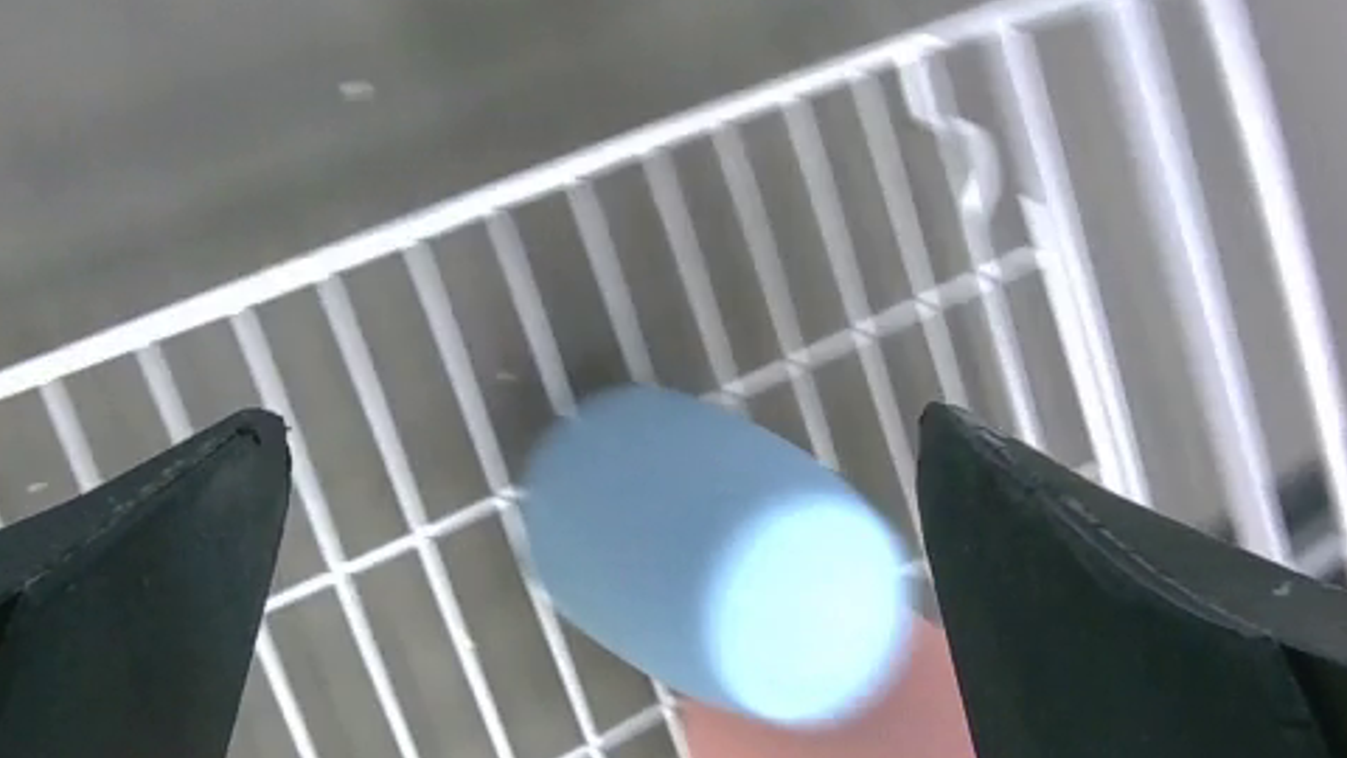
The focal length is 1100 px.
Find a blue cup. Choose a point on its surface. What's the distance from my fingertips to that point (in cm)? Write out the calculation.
Where the fingertips would meet: pixel (596, 435), depth: about 14.9 cm
Blue cup: pixel (697, 543), depth: about 24.4 cm
Ahead = object depth - fingertip depth = 24.4 - 14.9 = 9.5 cm
Right of the fingertips: about 2.3 cm
Down from the fingertips: about 3.6 cm
Total distance = sqrt(ahead^2 + right^2 + down^2) = sqrt(9.5^2 + 2.3^2 + 3.6^2) = 10.4 cm
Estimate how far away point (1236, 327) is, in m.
0.476
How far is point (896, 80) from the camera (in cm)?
41.9
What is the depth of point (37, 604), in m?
0.086
